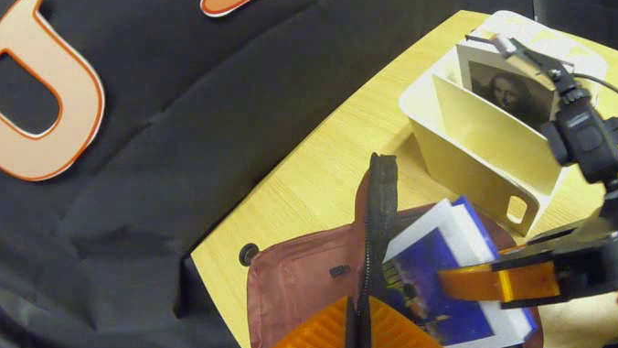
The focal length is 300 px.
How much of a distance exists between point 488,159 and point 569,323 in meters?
0.334

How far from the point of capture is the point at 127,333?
0.413 metres

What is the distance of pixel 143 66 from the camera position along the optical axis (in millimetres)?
341

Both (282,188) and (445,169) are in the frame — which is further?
(282,188)

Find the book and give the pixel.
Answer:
(425, 270)

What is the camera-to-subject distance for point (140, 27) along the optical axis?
0.302 m

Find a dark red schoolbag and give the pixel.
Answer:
(300,278)

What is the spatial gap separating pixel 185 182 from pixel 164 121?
151mm

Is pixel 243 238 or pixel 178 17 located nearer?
pixel 178 17

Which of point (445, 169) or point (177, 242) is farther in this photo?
point (177, 242)

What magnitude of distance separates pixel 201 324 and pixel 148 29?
615 mm

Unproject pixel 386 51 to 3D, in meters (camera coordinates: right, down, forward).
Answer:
(0.181, -0.346, 0.649)

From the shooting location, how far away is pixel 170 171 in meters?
0.484

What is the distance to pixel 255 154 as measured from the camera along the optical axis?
0.593 m

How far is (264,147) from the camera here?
600 millimetres

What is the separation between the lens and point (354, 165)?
1.906ft

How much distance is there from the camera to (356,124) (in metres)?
0.636

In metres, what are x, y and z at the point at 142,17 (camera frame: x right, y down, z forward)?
(-0.234, -0.237, 0.294)

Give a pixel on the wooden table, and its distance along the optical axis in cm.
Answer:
(324, 170), 60.7 cm

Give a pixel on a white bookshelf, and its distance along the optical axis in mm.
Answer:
[488,143], 392 mm

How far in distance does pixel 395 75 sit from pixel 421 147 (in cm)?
34.7

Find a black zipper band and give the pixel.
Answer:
[380, 206]
